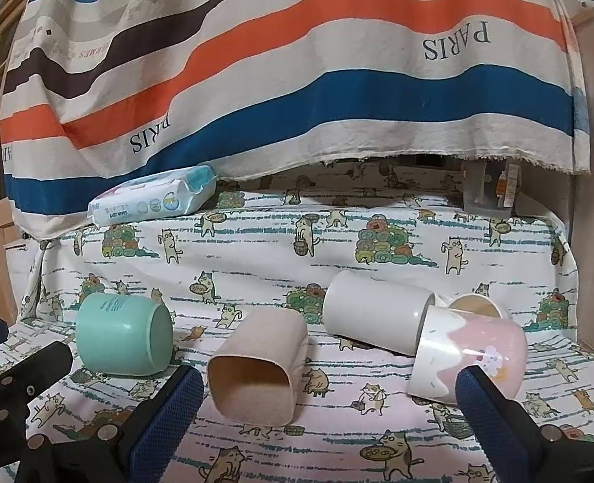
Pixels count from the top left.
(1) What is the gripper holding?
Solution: Nothing
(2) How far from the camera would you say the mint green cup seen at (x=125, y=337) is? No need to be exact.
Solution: About 0.25 m.
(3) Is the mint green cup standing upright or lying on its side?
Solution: Lying on its side
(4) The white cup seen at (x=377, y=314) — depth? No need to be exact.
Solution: About 0.30 m.
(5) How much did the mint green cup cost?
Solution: Can't tell from the photo
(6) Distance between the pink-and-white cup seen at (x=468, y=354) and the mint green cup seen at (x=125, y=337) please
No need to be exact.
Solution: About 0.30 m.
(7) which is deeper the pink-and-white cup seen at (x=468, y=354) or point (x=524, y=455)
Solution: The pink-and-white cup seen at (x=468, y=354).
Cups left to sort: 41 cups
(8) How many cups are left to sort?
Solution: There are 41 cups left to sort.
